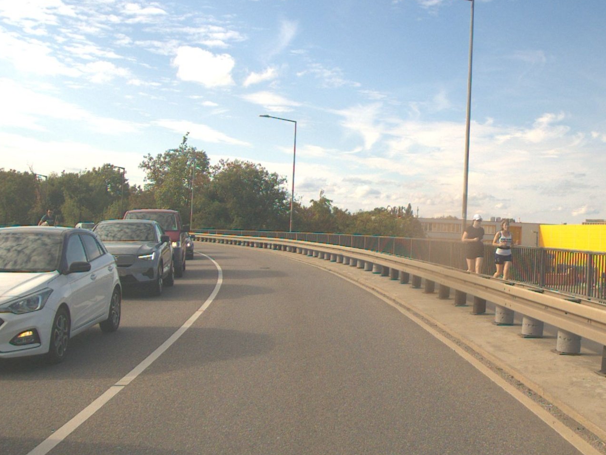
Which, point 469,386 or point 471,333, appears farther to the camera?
point 471,333

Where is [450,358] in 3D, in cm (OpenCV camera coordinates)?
(172, 146, 884)

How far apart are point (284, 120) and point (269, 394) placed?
47405 mm

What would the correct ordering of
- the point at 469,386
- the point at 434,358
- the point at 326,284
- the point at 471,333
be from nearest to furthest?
1. the point at 469,386
2. the point at 434,358
3. the point at 471,333
4. the point at 326,284

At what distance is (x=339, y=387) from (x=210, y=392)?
122 centimetres

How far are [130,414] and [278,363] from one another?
252 centimetres

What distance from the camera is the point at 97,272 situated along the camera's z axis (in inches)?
410

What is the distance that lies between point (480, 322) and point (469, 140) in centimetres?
1367

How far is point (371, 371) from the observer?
8.24 metres

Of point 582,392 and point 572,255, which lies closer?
point 582,392

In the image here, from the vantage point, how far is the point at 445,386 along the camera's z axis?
7.39 metres

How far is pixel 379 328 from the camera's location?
11552 millimetres

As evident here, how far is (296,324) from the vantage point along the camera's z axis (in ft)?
39.5

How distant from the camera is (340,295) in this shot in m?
17.2

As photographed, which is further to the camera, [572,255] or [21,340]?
[572,255]

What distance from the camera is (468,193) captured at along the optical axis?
2431 cm

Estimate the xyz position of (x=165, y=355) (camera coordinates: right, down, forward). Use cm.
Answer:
(-163, 146, 932)

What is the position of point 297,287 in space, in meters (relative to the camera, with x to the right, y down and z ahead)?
(-0.14, 1.42, 19.03)

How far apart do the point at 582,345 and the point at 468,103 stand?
16.6 m

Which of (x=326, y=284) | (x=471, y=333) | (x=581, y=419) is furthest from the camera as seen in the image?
(x=326, y=284)

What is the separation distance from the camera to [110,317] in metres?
11.1

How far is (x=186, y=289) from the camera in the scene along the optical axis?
61.6 ft

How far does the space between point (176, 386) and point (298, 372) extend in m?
1.32
